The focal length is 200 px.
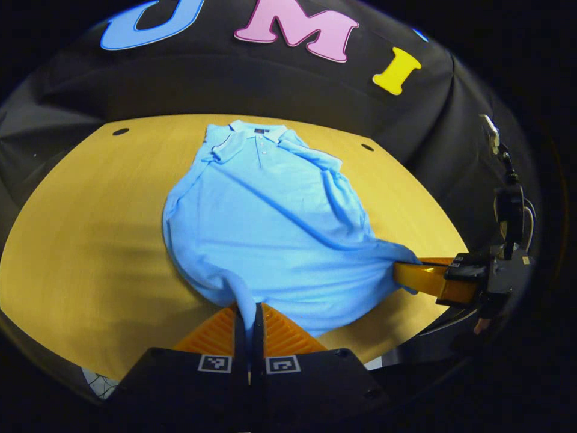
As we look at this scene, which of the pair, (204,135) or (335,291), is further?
(204,135)

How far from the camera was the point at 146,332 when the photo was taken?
0.12m

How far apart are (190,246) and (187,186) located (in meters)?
0.12

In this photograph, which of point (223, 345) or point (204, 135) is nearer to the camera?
point (223, 345)

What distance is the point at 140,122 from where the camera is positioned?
0.41 metres

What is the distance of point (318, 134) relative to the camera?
59.1cm

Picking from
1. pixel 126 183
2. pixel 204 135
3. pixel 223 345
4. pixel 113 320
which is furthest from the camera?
pixel 204 135

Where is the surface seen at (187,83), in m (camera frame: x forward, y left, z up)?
(0.372, 0.264, 0.447)

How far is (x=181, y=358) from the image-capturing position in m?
0.05

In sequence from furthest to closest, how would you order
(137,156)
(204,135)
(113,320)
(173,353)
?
(204,135) > (137,156) > (113,320) > (173,353)

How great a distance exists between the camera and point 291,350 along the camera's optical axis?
0.08 meters

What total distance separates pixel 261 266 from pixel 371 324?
0.550ft

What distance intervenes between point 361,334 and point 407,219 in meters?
0.32

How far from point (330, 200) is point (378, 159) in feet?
1.41

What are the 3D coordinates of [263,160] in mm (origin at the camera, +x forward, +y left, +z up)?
(370, 47, 127)

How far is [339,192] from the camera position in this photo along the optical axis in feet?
1.13

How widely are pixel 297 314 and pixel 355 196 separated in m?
0.27

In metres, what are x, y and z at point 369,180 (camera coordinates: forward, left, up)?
(0.461, -0.214, 0.105)

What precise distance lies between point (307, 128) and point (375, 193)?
36.0 cm

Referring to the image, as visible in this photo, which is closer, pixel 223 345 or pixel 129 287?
pixel 223 345

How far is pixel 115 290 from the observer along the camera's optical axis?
13.0 centimetres

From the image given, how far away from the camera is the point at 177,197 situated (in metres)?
0.24

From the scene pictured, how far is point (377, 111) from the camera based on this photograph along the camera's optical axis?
0.61 meters
